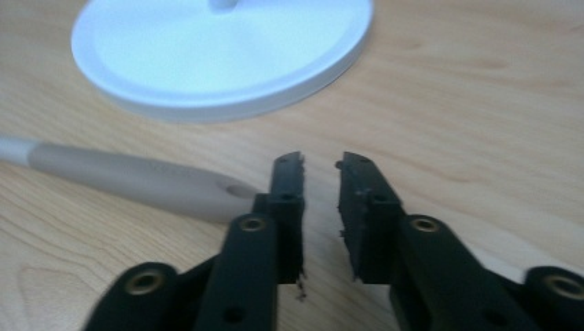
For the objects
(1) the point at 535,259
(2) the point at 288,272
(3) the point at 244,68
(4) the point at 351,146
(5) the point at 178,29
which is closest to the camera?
(2) the point at 288,272

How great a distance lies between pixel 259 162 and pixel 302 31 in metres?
0.099

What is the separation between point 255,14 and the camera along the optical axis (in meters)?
0.209

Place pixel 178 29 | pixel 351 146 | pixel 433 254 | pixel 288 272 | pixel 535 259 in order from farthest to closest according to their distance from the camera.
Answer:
pixel 178 29 → pixel 351 146 → pixel 535 259 → pixel 288 272 → pixel 433 254

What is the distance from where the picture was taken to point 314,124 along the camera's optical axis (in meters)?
0.162

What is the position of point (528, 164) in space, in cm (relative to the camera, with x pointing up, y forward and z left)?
(0.0, 14.2, -11.3)

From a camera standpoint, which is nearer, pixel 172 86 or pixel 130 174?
pixel 130 174

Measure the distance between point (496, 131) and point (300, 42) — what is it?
0.397ft

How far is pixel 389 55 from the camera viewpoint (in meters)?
0.192

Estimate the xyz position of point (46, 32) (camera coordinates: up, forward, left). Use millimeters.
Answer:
(102, 228, 188)

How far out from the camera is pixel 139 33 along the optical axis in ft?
0.664

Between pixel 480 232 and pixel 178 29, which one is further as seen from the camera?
pixel 178 29

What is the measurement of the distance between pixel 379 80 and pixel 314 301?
12.9 centimetres

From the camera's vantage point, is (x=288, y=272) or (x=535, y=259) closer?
(x=288, y=272)

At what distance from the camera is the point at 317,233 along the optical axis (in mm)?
127

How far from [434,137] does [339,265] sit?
0.084 metres

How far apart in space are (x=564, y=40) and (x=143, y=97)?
26.3 cm

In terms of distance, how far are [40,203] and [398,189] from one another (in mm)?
169

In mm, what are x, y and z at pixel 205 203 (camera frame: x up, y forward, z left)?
(-15, 120, 34)

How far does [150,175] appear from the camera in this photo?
0.126m

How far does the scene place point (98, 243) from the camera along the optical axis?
129 mm

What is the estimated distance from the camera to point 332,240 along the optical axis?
125 millimetres

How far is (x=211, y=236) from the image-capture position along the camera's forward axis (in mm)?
128
